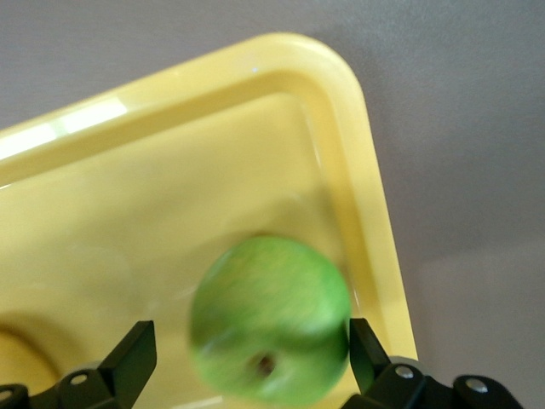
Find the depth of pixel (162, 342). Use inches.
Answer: About 9.0 inches.
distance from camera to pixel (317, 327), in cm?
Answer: About 14.4 centimeters.
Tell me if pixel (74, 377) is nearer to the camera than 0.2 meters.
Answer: Yes.
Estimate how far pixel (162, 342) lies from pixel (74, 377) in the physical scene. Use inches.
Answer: About 5.2 inches.
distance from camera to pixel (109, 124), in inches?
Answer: About 5.9 inches.
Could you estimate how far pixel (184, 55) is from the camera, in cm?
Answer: About 16.3 centimeters.
